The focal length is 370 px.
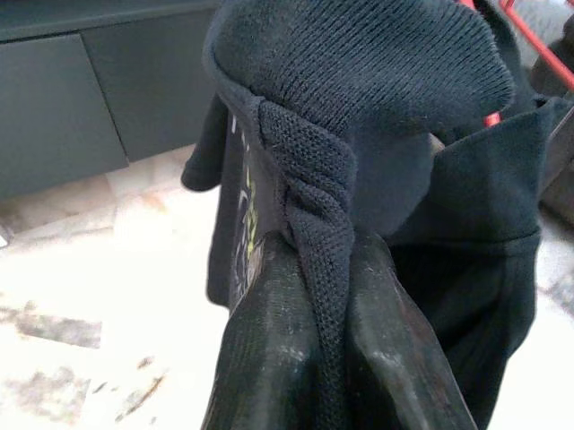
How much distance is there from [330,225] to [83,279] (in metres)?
0.998

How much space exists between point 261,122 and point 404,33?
0.109ft

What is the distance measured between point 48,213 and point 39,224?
40mm

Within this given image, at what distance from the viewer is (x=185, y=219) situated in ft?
3.433

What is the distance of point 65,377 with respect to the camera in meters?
0.755

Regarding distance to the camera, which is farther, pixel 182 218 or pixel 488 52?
pixel 182 218

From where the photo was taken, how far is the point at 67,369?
30.13 inches

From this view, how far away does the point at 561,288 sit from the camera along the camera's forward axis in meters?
0.987

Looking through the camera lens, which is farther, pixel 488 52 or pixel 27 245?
pixel 27 245

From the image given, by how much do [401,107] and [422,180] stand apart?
0.170ft

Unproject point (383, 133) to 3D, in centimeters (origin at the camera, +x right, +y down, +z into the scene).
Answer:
(2.0, -1.8, 7.9)

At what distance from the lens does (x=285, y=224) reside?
0.234 feet

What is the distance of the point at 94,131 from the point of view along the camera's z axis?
0.781 metres

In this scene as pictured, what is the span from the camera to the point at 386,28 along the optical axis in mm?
70

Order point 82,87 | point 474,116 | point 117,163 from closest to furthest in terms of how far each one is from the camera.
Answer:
point 474,116, point 82,87, point 117,163

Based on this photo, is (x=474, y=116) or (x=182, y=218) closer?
(x=474, y=116)

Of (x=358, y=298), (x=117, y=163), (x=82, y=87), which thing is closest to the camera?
(x=358, y=298)

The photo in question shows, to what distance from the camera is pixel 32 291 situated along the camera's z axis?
87.0 cm

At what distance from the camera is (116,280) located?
904 mm

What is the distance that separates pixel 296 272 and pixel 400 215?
0.071 metres

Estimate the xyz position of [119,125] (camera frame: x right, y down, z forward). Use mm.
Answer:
(-380, -199, 801)

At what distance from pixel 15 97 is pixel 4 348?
0.535 m

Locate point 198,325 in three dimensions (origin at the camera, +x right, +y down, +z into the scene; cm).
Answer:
(-21.6, 25.9, 84.8)
